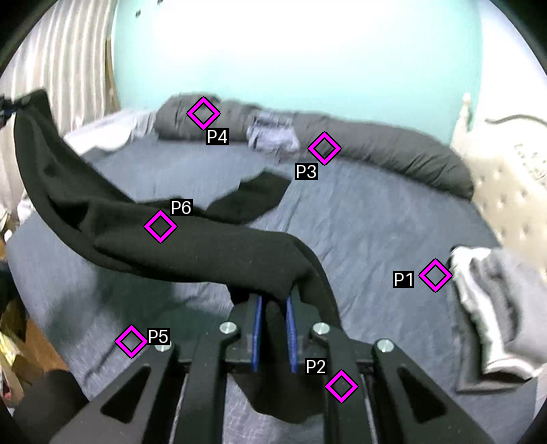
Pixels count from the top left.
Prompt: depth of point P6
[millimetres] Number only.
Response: 102

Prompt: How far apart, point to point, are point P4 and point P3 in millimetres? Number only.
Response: 631

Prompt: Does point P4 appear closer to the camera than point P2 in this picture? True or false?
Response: False.

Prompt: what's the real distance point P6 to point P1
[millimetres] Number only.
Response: 579

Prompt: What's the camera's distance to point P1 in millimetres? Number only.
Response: 414

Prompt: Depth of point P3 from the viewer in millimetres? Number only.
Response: 885

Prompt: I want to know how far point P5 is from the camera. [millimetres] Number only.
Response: 262

